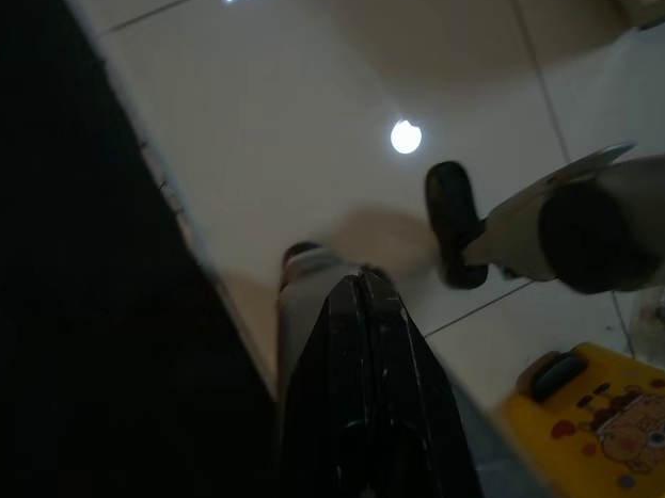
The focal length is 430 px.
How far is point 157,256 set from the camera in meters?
0.553

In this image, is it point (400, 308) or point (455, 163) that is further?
point (455, 163)

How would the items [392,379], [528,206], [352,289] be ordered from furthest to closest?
[528,206], [352,289], [392,379]

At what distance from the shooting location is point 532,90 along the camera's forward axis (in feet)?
2.113

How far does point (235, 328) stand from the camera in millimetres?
588

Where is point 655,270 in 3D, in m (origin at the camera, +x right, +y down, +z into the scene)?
(0.218, 0.014, 0.285)

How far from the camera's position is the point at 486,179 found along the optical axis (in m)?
0.644

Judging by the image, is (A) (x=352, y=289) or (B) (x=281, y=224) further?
(B) (x=281, y=224)

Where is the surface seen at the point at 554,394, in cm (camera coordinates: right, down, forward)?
(33.7, 22.0, 64.3)

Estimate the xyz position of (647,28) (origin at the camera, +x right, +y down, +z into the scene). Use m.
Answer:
(0.456, -0.320, 0.613)

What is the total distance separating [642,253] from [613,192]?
0.044m

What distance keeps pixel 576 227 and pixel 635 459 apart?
0.342 m

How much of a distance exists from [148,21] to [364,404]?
61.7 cm

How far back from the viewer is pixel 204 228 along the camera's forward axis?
57.1 cm

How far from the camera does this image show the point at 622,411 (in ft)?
1.764

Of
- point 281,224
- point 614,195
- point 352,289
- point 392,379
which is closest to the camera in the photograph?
point 392,379

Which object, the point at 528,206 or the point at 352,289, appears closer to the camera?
the point at 352,289

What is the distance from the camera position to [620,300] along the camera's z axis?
2.299ft

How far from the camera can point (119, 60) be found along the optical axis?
0.535 meters

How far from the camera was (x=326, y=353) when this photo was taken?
0.246ft

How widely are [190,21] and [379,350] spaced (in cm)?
60.1

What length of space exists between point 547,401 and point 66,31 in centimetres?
82.6

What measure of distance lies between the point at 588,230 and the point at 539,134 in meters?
0.404
